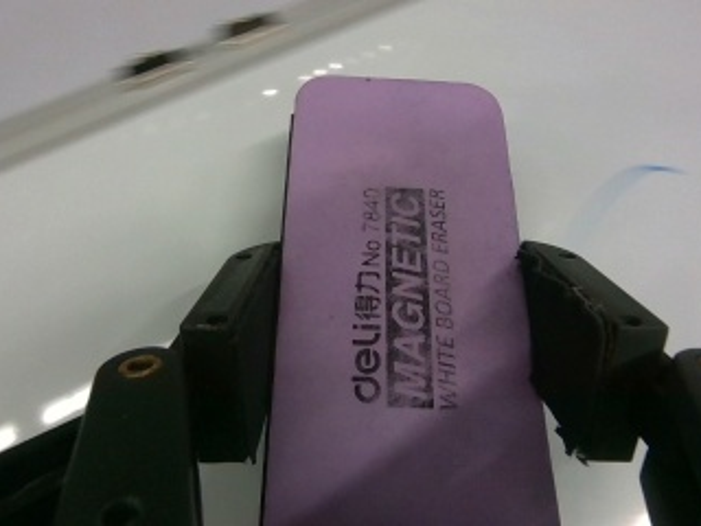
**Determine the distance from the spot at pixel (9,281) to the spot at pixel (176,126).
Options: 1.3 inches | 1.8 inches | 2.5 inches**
2.5 inches

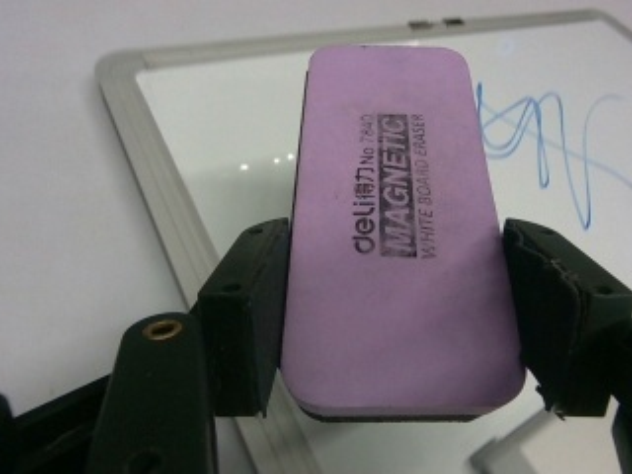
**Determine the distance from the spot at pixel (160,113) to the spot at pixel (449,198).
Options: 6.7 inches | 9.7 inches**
6.7 inches

